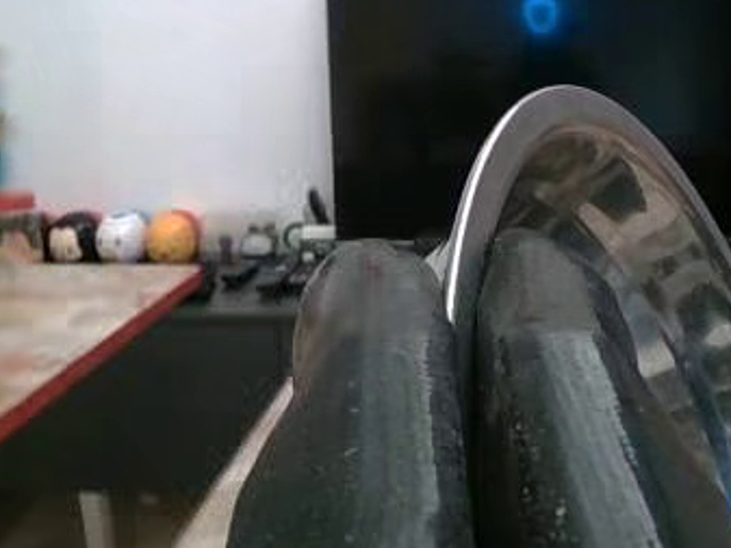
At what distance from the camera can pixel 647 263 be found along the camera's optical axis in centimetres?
19.2

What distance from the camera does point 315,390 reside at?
0.069 meters

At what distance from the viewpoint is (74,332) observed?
87.6 centimetres

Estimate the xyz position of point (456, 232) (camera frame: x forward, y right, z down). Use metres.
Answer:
(0.101, 0.011, -0.005)

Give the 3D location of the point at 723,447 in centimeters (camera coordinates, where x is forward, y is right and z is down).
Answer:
(20.2, 8.3, 4.0)

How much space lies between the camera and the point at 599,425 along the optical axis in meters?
0.065

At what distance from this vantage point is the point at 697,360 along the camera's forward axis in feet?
0.662

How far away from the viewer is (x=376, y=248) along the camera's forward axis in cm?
9.5

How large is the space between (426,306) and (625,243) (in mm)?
118

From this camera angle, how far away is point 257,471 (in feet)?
0.221

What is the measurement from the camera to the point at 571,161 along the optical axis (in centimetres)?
15.9

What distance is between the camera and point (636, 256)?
191 mm

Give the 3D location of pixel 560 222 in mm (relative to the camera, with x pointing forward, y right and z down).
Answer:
(172, 39, -10)
